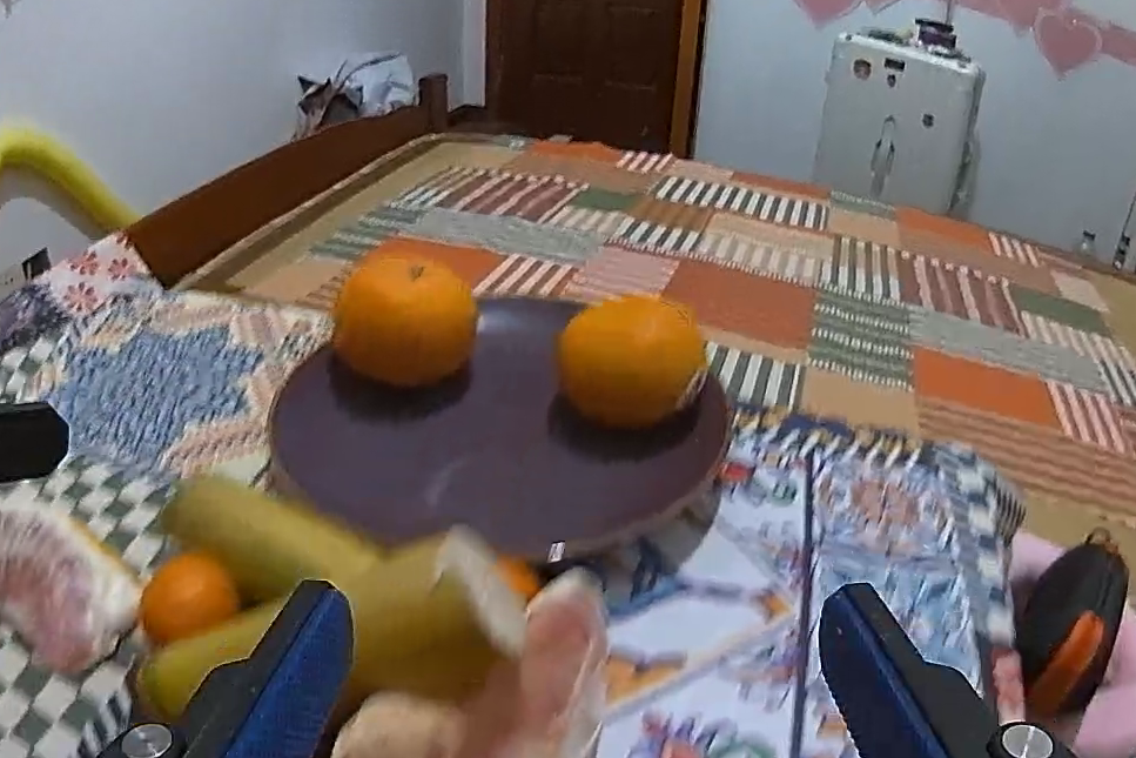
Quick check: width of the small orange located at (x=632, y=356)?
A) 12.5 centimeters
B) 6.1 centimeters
B
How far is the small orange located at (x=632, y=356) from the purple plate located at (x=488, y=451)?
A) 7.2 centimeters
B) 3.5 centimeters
A
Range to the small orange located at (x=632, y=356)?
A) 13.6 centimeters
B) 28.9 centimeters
B
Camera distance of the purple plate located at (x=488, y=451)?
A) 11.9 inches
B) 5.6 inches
A
